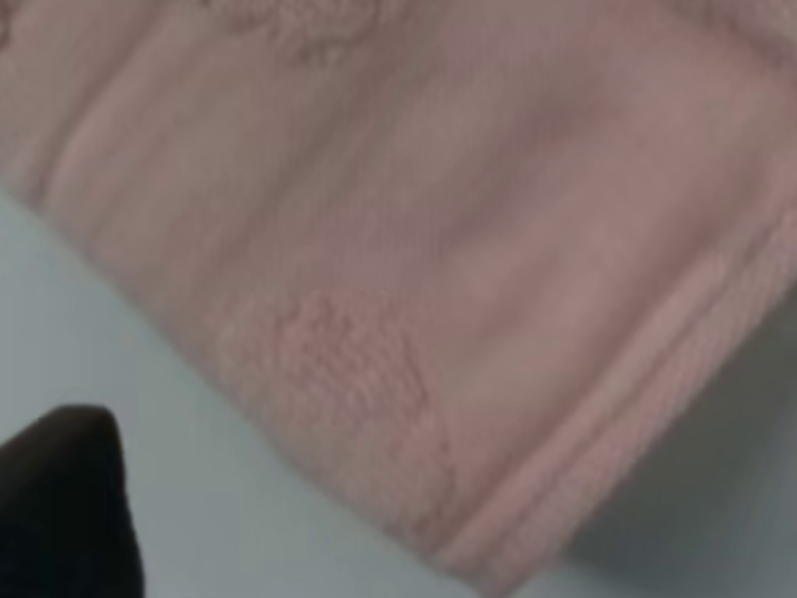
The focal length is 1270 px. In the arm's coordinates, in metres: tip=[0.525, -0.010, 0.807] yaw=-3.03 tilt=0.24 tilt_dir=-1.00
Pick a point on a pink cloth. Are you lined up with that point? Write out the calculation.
Pink cloth: at (456, 30)
Where the gripper would land: (625, 273)
Offset right in the image ≈ -0.024 m
Offset up in the image ≈ 0.031 m
Image right, in the arm's axes = (cos(yaw), sin(yaw)) = (cos(-3.03), sin(-3.03)) = (-0.994, -0.111)
Image up, in the arm's axes = (-sin(yaw), cos(yaw)) = (0.111, -0.994)
Move = offset right * image right + offset up * image up = -0.024 * (-0.994, -0.111) + 0.031 * (0.111, -0.994) = (0.027, -0.028) m
Target = tip + move = (0.525, -0.010) + (0.027, -0.028) = (0.552, -0.038) m
Distance to move = sqrt(0.027^2 + (-0.028)^2) = 0.039 m
Lined up (within 0.02 m)? 0.039 >= 0.02, so no
